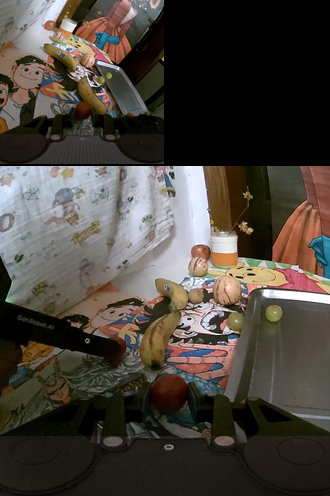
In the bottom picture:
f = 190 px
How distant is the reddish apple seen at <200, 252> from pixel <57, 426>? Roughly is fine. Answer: 61 centimeters
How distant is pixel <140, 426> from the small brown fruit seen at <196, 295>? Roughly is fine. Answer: 24 centimeters
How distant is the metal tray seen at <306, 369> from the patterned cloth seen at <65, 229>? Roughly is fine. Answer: 44 centimeters
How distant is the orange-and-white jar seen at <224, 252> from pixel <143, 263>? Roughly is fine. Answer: 23 centimeters
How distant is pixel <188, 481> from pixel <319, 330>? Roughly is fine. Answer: 28 centimeters
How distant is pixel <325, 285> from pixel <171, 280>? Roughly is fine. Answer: 42 centimeters
